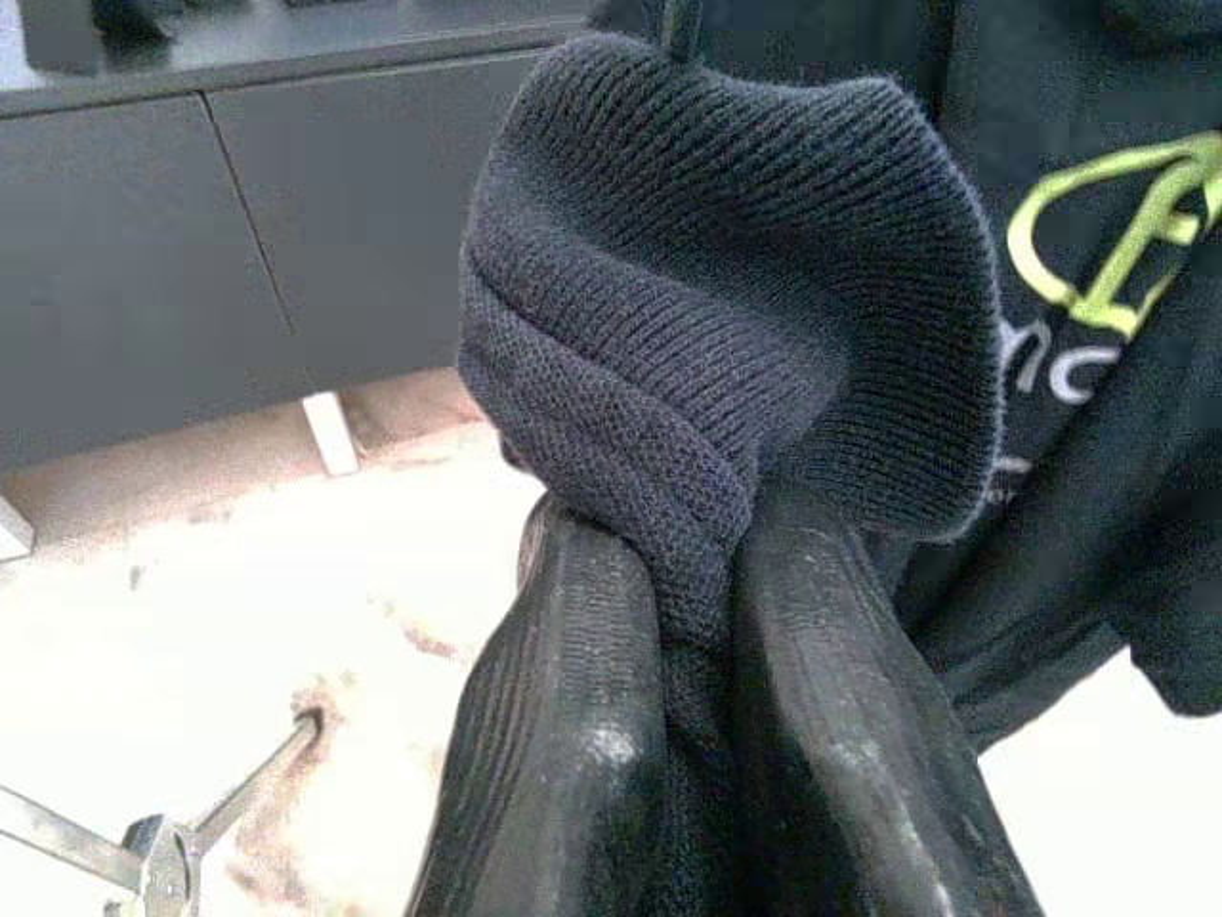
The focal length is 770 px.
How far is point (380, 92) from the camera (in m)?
0.58
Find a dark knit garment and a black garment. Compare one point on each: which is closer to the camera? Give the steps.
Dark knit garment: pixel (728, 277), depth ≈ 8.2 cm
Black garment: pixel (1093, 553), depth ≈ 29.8 cm
Compare the depths: 8.2 < 29.8
Closer: dark knit garment
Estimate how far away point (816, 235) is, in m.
0.08
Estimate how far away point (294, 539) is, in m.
0.85
